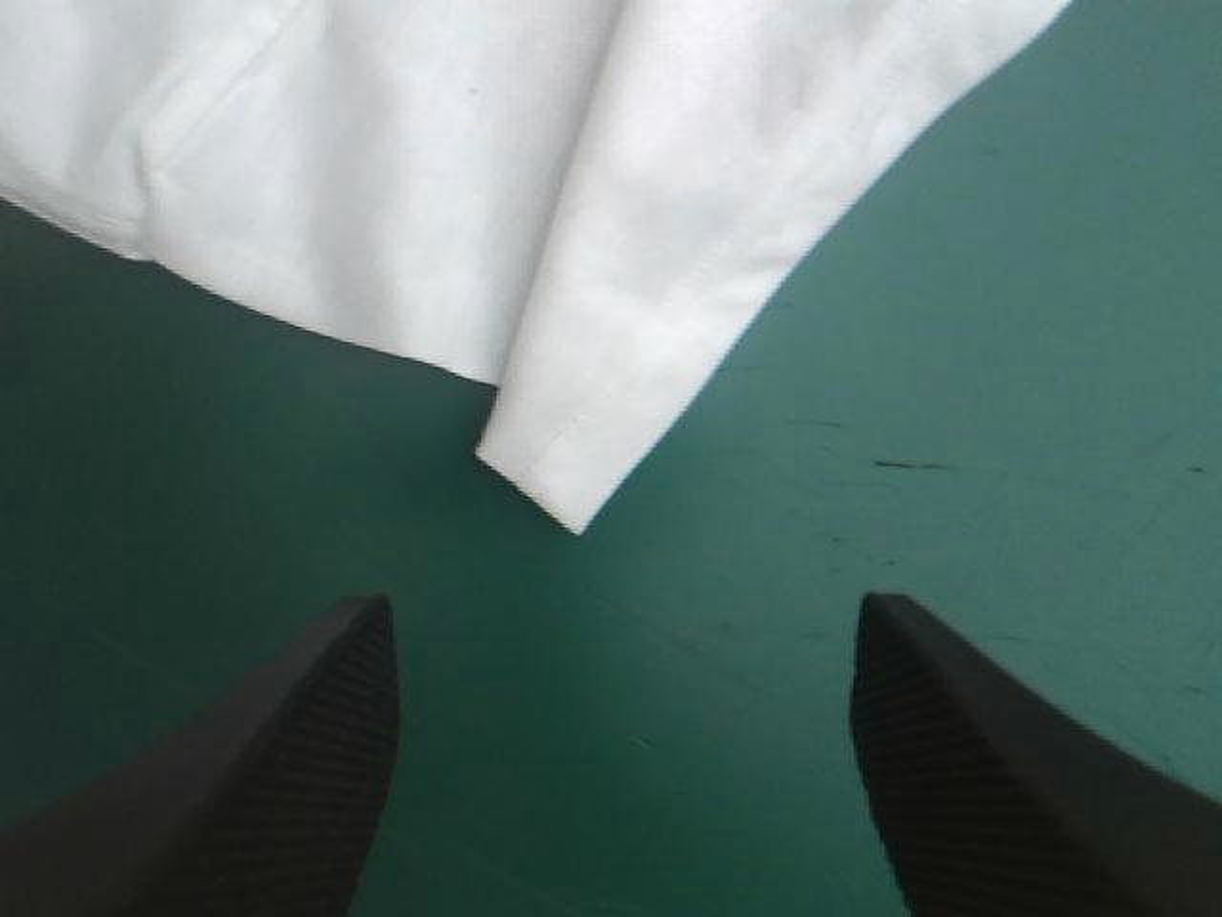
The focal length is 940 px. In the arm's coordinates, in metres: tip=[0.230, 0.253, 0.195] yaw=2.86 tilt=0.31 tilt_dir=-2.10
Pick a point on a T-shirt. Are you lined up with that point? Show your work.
T-shirt: at (571, 469)
Where the gripper would land: (579, 521)
Error right in the picture ≈ -0.002 m
Error up in the picture ≈ 0.012 m
Picture right, in the arm's axes = (cos(yaw), sin(yaw)) = (cos(2.86), sin(2.86)) = (-0.961, 0.278)
Picture up, in the arm's axes = (-sin(yaw), cos(yaw)) = (-0.278, -0.961)
Move = error right × picture right + error up × picture up = -0.002 × (-0.961, 0.278) + 0.012 × (-0.278, -0.961) = (-0.001, -0.012) m
Goal = tip + move = (0.230, 0.253) + (-0.001, -0.012) = (0.229, 0.241) m
Length of the move = √((-0.001)² + (-0.012)²) = 0.012 m
Lined up (within 0.02 m)? 0.012 < 0.02, so yes
